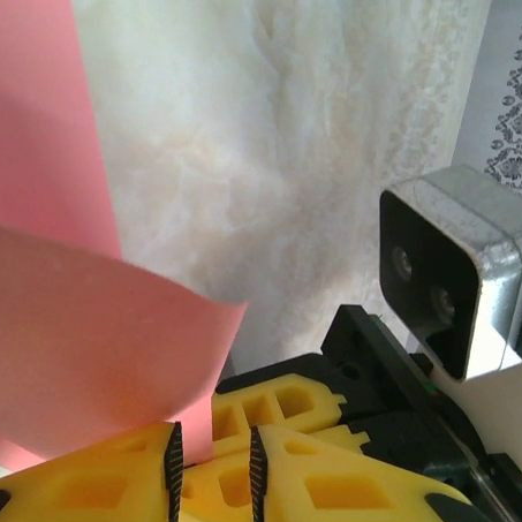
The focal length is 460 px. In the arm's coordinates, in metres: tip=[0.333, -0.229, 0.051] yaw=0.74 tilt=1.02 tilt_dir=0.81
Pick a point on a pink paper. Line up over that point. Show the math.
Pink paper: at (61, 346)
Where the gripper would land: (90, 389)
Error right in the picture ~ -0.018 m
Error up in the picture ~ 0.026 m
Picture right, in the arm's axes = (cos(yaw), sin(yaw)) = (cos(0.74), sin(0.74)) = (0.738, 0.674)
Picture up, in the arm's axes = (-sin(yaw), cos(yaw)) = (-0.674, 0.738)
Move = error right * picture right + error up * picture up = -0.018 * (0.738, 0.674) + 0.026 * (-0.674, 0.738) = (-0.031, 0.007) m
Goal = tip + move = (0.333, -0.229) + (-0.031, 0.007) = (0.302, -0.222) m
Length of the move = sqrt((-0.031)**2 + 0.007**2) = 0.032 m
Lined up to begin with (within 0.02 m)? 0.032 >= 0.02, so no
